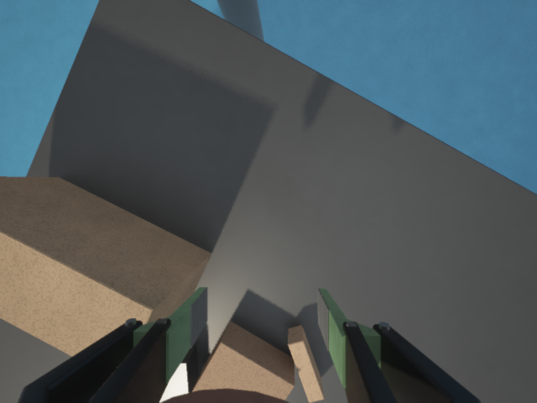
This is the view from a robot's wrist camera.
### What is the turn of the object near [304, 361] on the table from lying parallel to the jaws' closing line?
Approx. 71 deg

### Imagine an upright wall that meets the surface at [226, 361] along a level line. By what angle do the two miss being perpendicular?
Approx. 0 deg

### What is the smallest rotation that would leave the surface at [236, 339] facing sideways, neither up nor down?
Approx. 0 deg

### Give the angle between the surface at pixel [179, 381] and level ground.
Approx. 0 deg

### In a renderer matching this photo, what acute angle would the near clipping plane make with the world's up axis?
Approx. 83 deg

